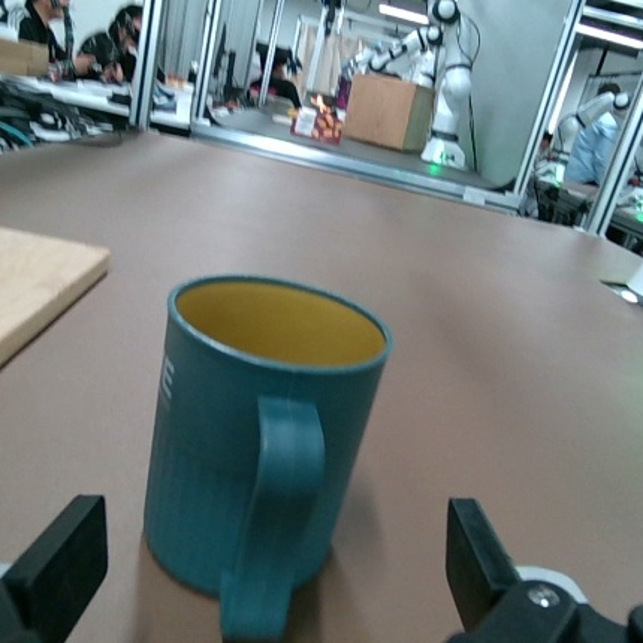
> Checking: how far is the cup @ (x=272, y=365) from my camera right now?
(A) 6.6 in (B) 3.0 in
(A)
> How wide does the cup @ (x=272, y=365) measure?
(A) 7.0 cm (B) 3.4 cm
(A)
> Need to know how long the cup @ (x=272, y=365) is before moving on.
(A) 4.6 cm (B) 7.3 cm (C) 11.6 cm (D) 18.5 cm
(C)
